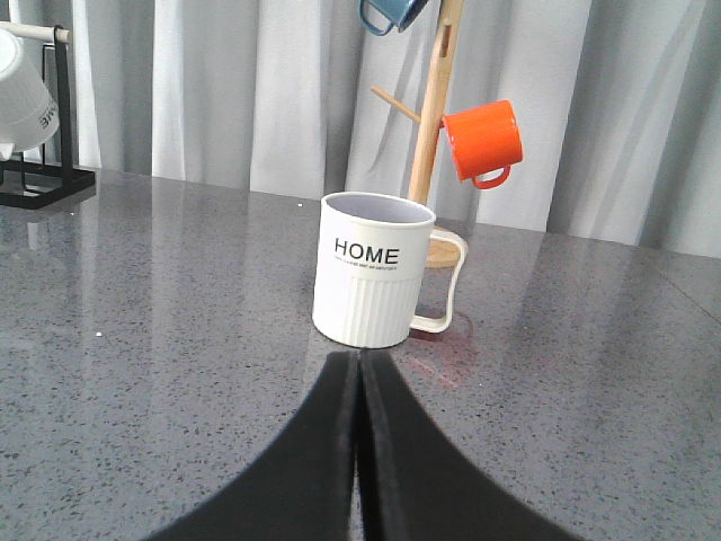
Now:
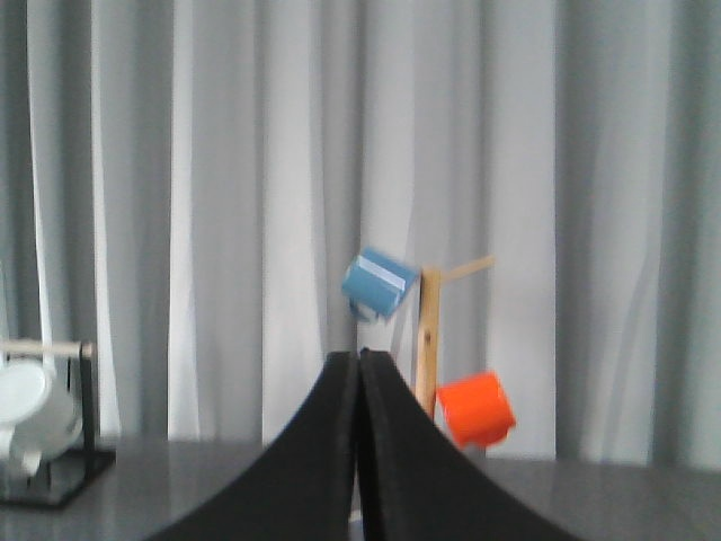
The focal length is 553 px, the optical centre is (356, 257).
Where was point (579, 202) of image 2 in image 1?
out of view
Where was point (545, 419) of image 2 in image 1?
[544, 188]
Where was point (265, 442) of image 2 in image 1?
[253, 188]
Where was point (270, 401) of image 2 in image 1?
[261, 149]
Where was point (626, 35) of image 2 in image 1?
out of view
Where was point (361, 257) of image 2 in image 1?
out of view
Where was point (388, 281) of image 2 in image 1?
out of view
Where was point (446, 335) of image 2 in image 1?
[455, 92]
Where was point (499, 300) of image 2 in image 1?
[520, 51]
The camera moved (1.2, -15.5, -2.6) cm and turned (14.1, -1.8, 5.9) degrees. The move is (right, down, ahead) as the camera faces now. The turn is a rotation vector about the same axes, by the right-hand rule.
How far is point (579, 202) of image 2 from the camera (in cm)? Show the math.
Same point in image 1: out of view, so can't triangulate
Depth by eye: about 74.0 cm
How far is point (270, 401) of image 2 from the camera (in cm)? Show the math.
Same point in image 1: (261, 149)
Lens distortion: small
Corrected for the turn = (261, 149) rotated by (-14.1, 1.8, -5.9) degrees = (277, 296)
Parallax in y = 296 - 401 = -105 px
Pixels from centre = 296 - 257 = 39 px
Depth = (focal length * move down - pixels from centre * move ahead) / parallax = (553 * (-15.5) - 39 * (-2.6)) / (-105) = (-8571.5 - (-101.4)) / (-105) = -8470.1 / (-105) = 80.7 cm
